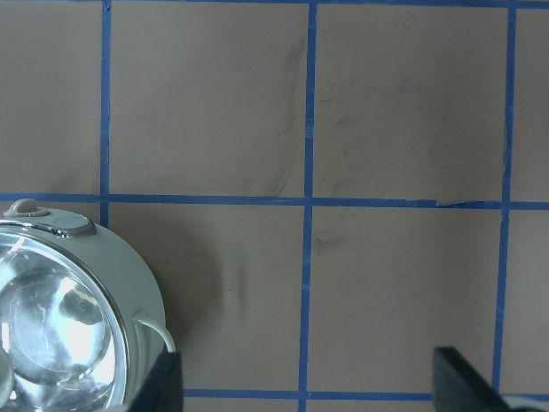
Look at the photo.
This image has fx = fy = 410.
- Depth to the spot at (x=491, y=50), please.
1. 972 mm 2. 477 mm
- 2.
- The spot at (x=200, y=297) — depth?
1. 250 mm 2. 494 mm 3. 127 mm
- 2.
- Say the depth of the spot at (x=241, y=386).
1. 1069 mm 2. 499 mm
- 2.
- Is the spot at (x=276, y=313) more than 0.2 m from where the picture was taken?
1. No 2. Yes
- 2.
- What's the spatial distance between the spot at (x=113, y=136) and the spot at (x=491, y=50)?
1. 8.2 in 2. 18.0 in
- 2.
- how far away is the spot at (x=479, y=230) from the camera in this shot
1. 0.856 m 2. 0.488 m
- 2.
